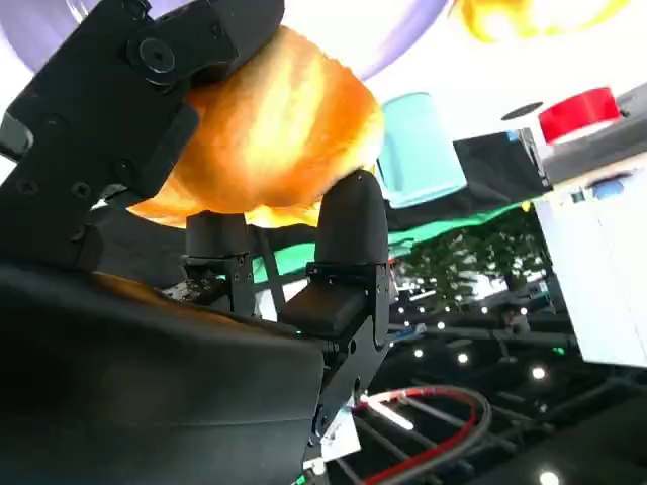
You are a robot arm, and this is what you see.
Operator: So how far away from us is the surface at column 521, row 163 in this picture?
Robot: 0.95 m
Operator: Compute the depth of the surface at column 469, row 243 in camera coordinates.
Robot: 4.16 m
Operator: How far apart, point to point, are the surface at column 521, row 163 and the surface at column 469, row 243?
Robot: 3.38 m
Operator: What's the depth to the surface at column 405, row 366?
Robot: 5.63 m
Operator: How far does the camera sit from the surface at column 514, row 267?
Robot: 4.09 m
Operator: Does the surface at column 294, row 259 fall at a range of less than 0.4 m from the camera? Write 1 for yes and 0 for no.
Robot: 0
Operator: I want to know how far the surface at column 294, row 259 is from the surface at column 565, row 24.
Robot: 0.73 m
